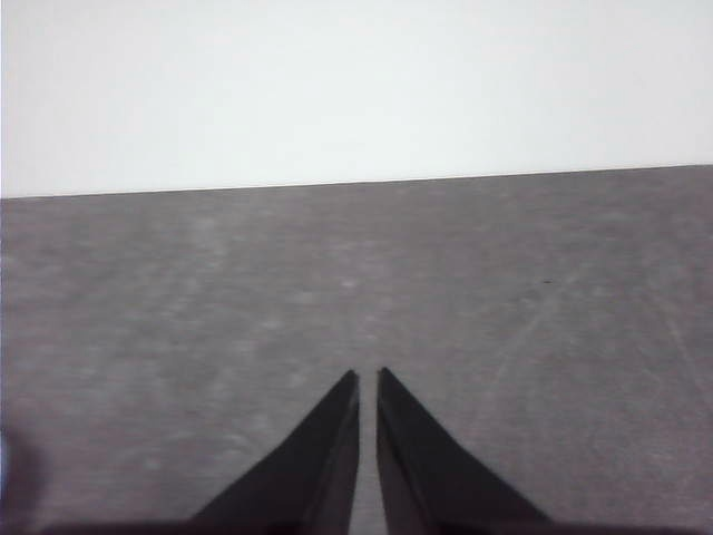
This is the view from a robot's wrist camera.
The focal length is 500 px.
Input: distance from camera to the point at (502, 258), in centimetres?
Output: It's about 51.6 cm away.
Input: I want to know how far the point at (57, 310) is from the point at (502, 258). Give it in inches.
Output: ~17.0 in
